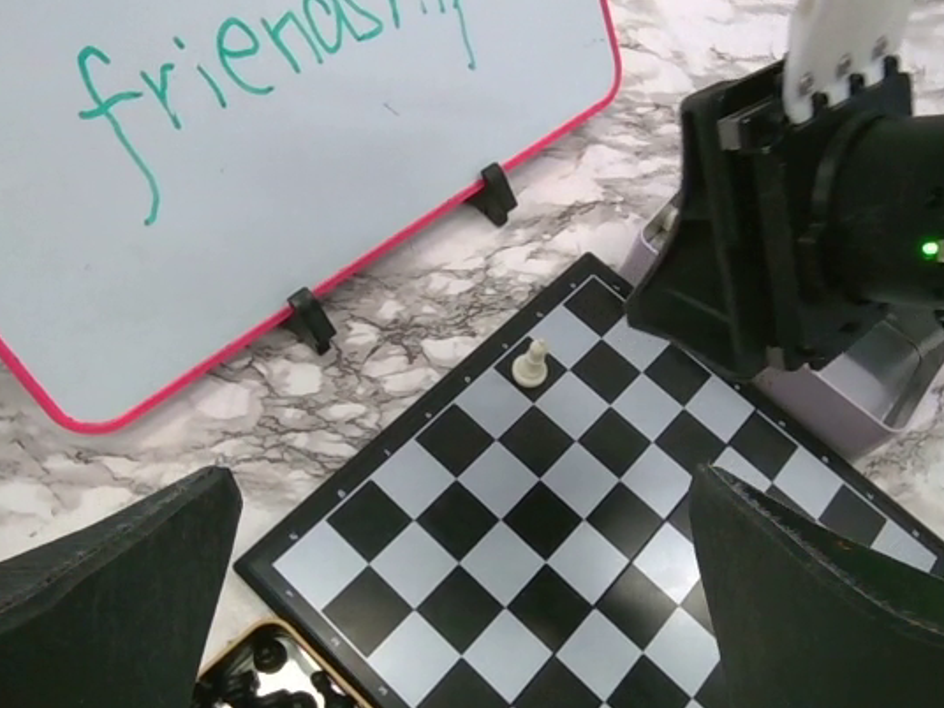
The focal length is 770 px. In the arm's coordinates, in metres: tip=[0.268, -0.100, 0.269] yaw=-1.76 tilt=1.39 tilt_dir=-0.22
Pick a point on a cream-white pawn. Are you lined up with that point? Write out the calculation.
Cream-white pawn: at (531, 368)
Spot straight below the gripper: (397, 676)
Offset right in the picture ≈ 0.064 m
Offset up in the picture ≈ 0.164 m
Picture right, in the arm's axes = (cos(yaw), sin(yaw)) = (cos(-1.76), sin(-1.76)) = (-0.188, -0.982)
Picture up, in the arm's axes = (-sin(yaw), cos(yaw)) = (0.982, -0.188)
Move = offset right × picture right + offset up × picture up = 0.064 × (-0.188, -0.982) + 0.164 × (0.982, -0.188) = (0.149, -0.094) m
New position = tip + move = (0.268, -0.100) + (0.149, -0.094) = (0.417, -0.194) m
Distance to move = √(0.149² + (-0.094)²) = 0.176 m
Lined up (within 0.02 m)? 0.176 ≥ 0.02, so no
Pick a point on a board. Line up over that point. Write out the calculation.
Board: at (141, 134)
Spot straight below the gripper: (397, 676)
Offset right in the picture ≈ -0.138 m
Offset up in the picture ≈ 0.221 m
Picture right, in the arm's axes = (cos(yaw), sin(yaw)) = (cos(-1.76), sin(-1.76)) = (-0.188, -0.982)
Picture up, in the arm's axes = (-sin(yaw), cos(yaw)) = (0.982, -0.188)
Move = offset right × picture right + offset up × picture up = -0.138 × (-0.188, -0.982) + 0.221 × (0.982, -0.188) = (0.243, 0.094) m
New position = tip + move = (0.268, -0.100) + (0.243, 0.094) = (0.511, -0.006) m
Distance to move = √(0.243² + 0.094²) = 0.261 m
Lined up already (within 0.02 m)? 0.261 ≥ 0.02, so no
